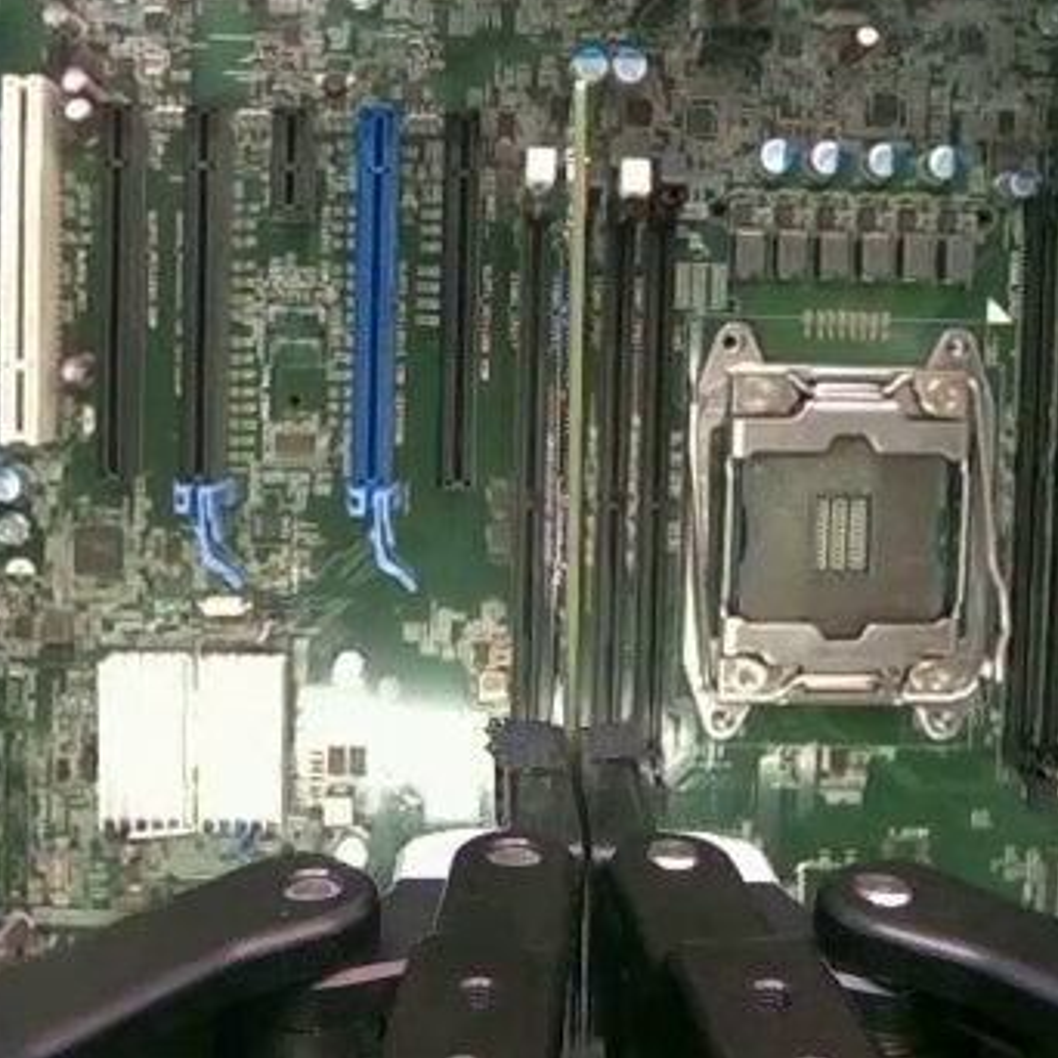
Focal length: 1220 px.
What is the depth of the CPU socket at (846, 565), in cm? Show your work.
Real span ~ 8.3 cm
Edges: (846, 366), (846, 700)
Span in pixels = 700 - 366 = 334 px
Distance = focal length * real span / span in pixels = 1220 * 8.3 / 334 = 30.3 cm
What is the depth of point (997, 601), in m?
0.30
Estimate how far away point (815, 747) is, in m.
0.31
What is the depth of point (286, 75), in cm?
29.7
